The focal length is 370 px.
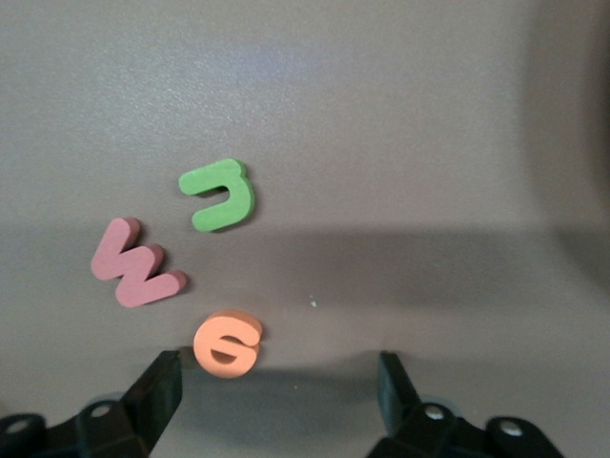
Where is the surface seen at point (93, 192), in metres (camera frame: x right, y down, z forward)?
(-0.085, -0.015, 0.145)

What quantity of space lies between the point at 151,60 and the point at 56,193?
6.5cm

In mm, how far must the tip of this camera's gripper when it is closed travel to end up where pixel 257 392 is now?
16

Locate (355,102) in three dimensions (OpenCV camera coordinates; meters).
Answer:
(0.018, -0.047, 0.136)

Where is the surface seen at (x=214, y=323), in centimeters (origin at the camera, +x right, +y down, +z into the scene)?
(-3.6, 3.6, 14.4)

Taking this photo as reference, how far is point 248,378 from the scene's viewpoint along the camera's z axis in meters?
0.15

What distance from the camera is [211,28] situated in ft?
0.44

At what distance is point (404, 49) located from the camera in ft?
0.44

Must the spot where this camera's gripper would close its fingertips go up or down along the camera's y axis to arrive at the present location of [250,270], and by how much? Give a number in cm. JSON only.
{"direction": "up", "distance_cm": 4.4}

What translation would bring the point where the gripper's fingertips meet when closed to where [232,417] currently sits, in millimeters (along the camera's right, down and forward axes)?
(-21, 19, -9)

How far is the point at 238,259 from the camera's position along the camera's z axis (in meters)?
0.15

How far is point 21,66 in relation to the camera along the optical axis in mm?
140

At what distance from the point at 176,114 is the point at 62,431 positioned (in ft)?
0.36

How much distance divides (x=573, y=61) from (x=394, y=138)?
0.07 meters

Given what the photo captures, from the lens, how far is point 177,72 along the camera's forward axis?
138 mm

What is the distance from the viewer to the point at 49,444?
0.10 metres

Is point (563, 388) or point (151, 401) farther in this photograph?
point (563, 388)

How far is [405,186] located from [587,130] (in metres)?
0.07

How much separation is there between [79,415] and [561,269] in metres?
0.17

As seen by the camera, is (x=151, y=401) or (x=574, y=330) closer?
(x=151, y=401)

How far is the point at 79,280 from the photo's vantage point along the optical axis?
0.15 m

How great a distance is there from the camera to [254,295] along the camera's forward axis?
0.15m

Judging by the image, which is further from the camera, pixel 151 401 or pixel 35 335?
pixel 35 335

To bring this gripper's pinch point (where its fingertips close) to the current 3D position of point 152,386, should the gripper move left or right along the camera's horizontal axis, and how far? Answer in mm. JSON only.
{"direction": "left", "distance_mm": 42}

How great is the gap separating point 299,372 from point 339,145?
0.303 feet
